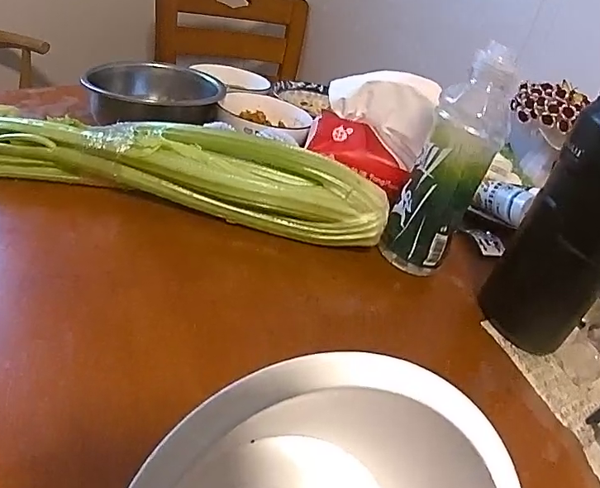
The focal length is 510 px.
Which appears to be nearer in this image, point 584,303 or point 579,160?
point 579,160

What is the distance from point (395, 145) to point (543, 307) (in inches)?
8.63

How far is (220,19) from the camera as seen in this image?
1275 millimetres

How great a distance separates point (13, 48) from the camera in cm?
105.2

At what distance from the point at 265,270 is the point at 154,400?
16.6cm

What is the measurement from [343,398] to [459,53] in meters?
1.032

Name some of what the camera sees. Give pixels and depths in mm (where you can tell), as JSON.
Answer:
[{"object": "glossy orange-brown round counter", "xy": [18, 335], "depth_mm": 283}, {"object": "tall black flask", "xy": [584, 219], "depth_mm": 387}, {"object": "steel bowl", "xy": [152, 91]}, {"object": "green-labelled clear bottle", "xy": [444, 190]}]

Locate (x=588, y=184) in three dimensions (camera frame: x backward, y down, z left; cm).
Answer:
(-37.8, -6.5, -24.2)

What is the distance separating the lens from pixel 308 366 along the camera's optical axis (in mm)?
106

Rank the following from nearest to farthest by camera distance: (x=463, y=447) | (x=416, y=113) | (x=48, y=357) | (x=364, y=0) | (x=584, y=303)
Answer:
(x=463, y=447) < (x=48, y=357) < (x=584, y=303) < (x=416, y=113) < (x=364, y=0)

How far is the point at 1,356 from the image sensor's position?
0.872 ft

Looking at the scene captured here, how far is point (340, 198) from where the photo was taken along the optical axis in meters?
0.455

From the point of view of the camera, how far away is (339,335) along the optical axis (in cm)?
38.0

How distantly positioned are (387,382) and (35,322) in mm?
267

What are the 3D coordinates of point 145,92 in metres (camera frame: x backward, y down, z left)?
(-0.589, -0.195, 0.178)

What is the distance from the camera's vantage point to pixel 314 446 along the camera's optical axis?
13.8 centimetres

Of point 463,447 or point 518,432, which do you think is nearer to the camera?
point 463,447

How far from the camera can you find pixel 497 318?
0.462 m
